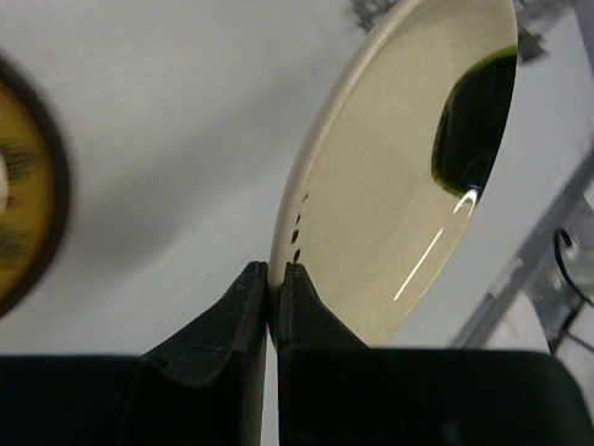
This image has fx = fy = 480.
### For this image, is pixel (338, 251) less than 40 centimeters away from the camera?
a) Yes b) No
a)

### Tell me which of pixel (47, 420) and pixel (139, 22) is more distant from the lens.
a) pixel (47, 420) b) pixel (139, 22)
b)

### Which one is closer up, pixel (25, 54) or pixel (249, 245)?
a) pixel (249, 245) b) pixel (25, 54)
b)

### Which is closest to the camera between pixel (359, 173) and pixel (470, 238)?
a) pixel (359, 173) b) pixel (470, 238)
a)

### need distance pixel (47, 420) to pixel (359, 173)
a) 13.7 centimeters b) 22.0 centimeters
a)

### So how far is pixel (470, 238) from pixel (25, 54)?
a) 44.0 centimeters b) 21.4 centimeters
a)

